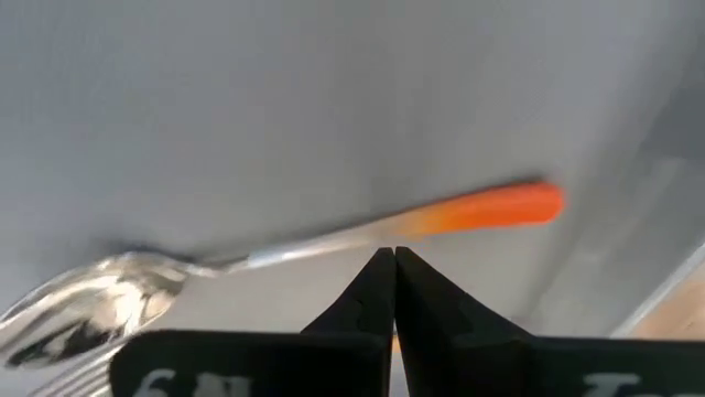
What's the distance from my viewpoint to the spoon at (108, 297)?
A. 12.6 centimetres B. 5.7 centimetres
A.

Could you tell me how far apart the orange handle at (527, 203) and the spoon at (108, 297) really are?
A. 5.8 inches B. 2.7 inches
A.

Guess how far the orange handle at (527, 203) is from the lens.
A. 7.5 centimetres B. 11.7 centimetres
B.

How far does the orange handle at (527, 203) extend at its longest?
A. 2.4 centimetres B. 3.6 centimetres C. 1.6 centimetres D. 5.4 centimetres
D.

